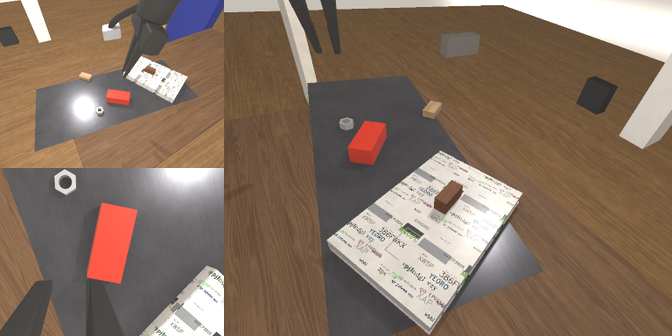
I want to know how far the book at column 197, row 332 is from pixel column 102, row 270.
Options: 6 in | 10 in | 16 in | 26 in
6 in
Report the depth value at the block at column 111, row 243.
Options: 10 in | 29 in | 17 in | 48 in
10 in
The nut at column 63, row 175 is how far from the camera?
Options: 67 in | 36 in | 20 in | 11 in
11 in
Distance between the nut at column 63, row 175 and the block at column 111, row 243 please
Options: 6 in | 4 in | 15 in | 10 in
4 in
